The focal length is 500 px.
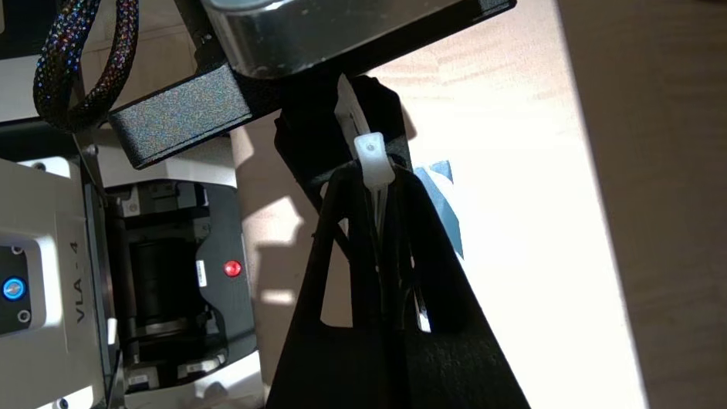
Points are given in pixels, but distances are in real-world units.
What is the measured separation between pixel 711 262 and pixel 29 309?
0.474 meters

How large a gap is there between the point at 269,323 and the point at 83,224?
0.210 meters

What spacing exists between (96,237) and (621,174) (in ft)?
1.275

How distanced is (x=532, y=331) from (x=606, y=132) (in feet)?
0.409

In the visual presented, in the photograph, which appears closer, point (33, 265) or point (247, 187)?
point (247, 187)

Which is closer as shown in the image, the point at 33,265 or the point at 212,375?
the point at 33,265

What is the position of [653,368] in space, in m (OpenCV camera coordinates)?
(0.160, 0.091, 0.287)

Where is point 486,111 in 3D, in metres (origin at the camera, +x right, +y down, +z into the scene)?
(0.072, -0.056, 0.300)

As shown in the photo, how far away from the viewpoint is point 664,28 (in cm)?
31.2

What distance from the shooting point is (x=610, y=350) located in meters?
0.287

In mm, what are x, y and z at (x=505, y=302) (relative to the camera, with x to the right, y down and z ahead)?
(79, 55, 288)

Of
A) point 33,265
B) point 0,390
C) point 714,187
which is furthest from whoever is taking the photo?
point 33,265

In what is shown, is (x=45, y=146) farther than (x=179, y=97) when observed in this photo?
Yes

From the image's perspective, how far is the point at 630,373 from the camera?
286 millimetres

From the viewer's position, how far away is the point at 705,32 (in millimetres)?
313

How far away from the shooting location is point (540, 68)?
1.000 ft

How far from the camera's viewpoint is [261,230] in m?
0.291

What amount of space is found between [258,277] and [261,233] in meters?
0.026

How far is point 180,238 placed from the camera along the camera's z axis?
0.848m

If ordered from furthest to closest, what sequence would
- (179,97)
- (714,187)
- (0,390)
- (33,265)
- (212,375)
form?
(212,375), (33,265), (714,187), (0,390), (179,97)

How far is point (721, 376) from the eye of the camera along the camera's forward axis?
289 mm

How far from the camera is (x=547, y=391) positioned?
0.283 m

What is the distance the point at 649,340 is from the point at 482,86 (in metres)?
0.172
